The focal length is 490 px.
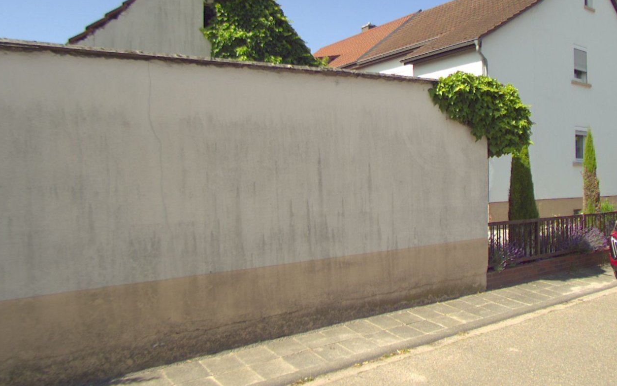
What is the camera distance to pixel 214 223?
14.5 ft

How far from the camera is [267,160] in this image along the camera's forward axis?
468cm

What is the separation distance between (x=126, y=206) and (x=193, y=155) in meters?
0.67

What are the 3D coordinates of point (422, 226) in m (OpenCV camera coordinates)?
(1.38, 0.39, 5.82)

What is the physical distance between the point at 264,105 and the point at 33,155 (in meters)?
1.91

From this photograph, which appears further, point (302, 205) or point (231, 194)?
point (302, 205)

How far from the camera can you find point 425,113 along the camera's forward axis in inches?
231

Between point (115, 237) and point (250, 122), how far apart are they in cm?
149

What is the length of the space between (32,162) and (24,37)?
84 centimetres

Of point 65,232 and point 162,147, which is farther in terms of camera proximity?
point 162,147

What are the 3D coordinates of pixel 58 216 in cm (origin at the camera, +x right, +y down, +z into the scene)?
(-182, 16, 377)

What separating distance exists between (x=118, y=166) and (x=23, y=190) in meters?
0.64

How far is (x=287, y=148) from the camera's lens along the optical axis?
15.8 feet

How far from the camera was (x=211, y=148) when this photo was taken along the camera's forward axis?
14.4 ft

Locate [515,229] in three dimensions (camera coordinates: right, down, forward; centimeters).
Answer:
(321, 56, 736)

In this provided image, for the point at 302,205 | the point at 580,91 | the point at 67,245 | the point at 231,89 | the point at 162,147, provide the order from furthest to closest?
the point at 580,91 → the point at 302,205 → the point at 231,89 → the point at 162,147 → the point at 67,245

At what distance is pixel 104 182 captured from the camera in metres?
3.94

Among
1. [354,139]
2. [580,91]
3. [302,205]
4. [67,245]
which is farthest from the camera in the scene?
[580,91]

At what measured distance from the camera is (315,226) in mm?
4979

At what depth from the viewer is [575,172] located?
15.5 m

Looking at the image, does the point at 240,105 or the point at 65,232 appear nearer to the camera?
the point at 65,232

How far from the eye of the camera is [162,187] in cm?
418

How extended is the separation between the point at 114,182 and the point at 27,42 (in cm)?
113
